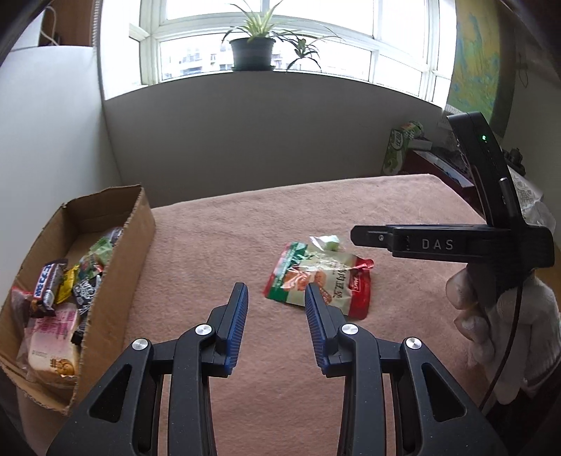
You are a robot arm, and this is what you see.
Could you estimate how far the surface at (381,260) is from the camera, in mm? 225 mm
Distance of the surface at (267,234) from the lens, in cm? 25.2 cm
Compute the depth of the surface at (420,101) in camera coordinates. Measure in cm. 70.6 cm
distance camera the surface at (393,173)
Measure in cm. 85.5 cm
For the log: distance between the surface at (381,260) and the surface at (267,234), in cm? 13.7 cm
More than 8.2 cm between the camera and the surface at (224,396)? Yes
